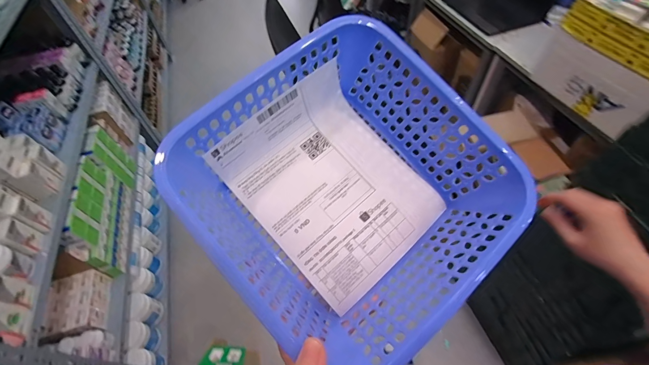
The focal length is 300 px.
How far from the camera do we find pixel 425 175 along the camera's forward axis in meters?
0.312

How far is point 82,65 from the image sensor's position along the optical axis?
1224mm

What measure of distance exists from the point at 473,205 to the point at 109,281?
1.189m

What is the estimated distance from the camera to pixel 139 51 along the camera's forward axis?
73.30 inches

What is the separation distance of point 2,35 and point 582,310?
1699 mm

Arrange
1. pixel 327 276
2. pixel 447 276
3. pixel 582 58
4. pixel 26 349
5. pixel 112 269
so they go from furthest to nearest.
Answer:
pixel 112 269, pixel 582 58, pixel 26 349, pixel 327 276, pixel 447 276

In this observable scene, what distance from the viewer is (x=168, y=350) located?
1.184m

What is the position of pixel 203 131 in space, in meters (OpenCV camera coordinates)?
(-0.091, -0.039, 0.229)

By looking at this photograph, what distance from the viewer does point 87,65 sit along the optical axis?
1270 millimetres

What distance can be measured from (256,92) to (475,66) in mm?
1447

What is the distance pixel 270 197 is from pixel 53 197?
93.0 centimetres

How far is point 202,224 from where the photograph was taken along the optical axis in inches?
8.23

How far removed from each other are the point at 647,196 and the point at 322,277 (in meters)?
0.627

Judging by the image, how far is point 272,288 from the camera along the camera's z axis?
0.754ft

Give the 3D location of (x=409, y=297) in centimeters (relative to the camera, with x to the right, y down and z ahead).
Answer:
(6.7, 9.1, 24.0)

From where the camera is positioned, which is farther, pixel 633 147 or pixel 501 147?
pixel 633 147

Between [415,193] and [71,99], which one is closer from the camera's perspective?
[415,193]

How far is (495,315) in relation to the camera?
1117 millimetres

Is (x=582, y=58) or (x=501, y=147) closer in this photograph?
(x=501, y=147)

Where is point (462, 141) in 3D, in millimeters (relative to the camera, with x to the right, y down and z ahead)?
(119, -36, 262)

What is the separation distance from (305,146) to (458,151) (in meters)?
0.142

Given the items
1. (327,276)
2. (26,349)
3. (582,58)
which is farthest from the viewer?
(582,58)

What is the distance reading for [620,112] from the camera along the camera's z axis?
81.6 cm
